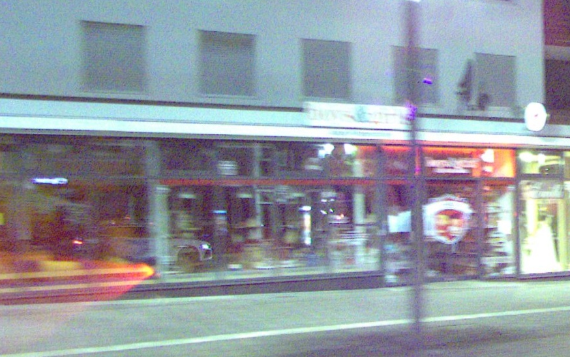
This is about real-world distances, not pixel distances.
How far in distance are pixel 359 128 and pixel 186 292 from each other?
177 inches

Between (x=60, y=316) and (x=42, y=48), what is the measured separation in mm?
7685

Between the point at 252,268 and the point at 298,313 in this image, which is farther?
the point at 252,268

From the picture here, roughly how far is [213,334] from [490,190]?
9.22 metres

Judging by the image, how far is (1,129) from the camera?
12.0 metres

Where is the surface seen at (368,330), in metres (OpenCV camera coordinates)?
(1.11, 1.94, 8.40)

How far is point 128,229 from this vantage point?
16270mm

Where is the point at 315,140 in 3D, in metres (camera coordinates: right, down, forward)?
(0.66, -0.74, 13.30)

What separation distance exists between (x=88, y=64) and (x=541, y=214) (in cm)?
1155

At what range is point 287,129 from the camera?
12.6 metres

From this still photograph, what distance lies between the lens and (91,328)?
29.7 feet

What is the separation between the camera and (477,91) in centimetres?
1437

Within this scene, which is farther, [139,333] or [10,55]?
[10,55]

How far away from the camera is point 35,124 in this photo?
39.1ft

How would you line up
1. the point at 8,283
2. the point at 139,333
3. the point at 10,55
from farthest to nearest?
the point at 10,55
the point at 8,283
the point at 139,333

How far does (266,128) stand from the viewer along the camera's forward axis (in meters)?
12.5

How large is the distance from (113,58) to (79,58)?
2.32 ft

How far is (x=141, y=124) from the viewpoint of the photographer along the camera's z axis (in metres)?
12.0

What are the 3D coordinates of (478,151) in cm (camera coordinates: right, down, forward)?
(487, -67, 1574)

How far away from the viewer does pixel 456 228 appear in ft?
46.8

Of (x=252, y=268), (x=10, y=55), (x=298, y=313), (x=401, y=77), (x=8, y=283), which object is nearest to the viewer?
(x=401, y=77)

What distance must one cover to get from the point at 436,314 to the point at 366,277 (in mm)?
3993

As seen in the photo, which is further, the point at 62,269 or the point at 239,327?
the point at 62,269
